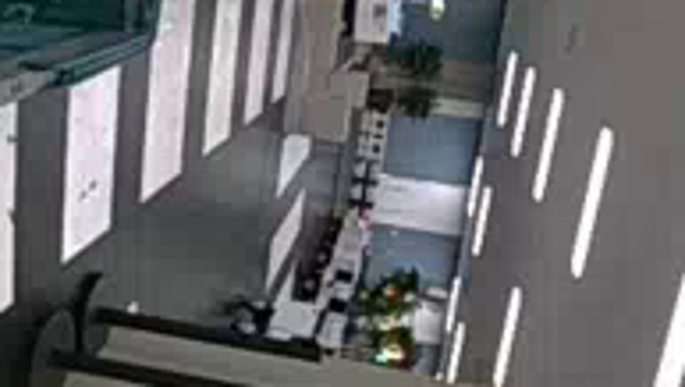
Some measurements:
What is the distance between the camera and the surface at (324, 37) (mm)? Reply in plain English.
The distance from the camera to the surface at (324, 37) is 7327 millimeters.
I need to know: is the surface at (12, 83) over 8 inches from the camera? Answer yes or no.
yes
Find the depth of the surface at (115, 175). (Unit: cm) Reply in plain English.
The surface at (115, 175) appears at a camera distance of 290.4 centimeters.
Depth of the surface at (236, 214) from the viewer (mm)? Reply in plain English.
The camera sees the surface at (236, 214) at a depth of 5294 millimeters.
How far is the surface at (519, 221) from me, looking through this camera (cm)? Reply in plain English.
The surface at (519, 221) appears at a camera distance of 957.8 centimeters.
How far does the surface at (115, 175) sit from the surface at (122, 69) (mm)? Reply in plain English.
The straight-line distance between the surface at (122, 69) and the surface at (115, 175) is 416 millimeters.
